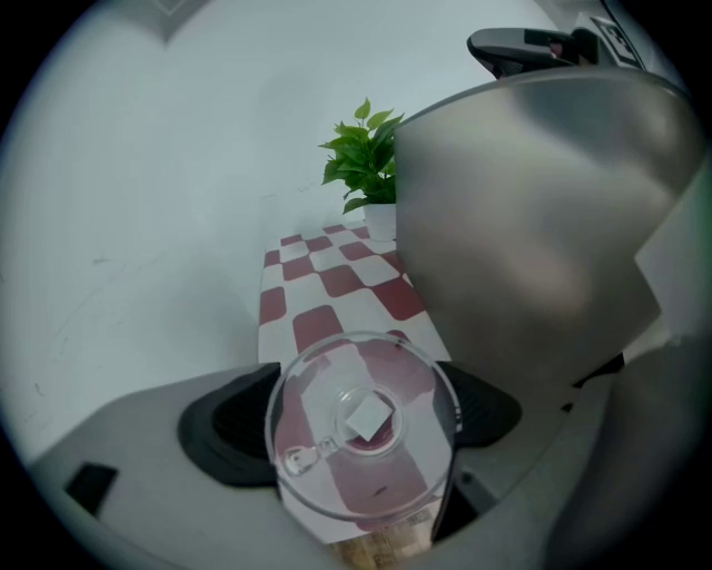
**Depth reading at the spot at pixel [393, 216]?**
35.0 cm

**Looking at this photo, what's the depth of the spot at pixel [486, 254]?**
9.9 cm

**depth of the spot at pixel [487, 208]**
8.8 cm

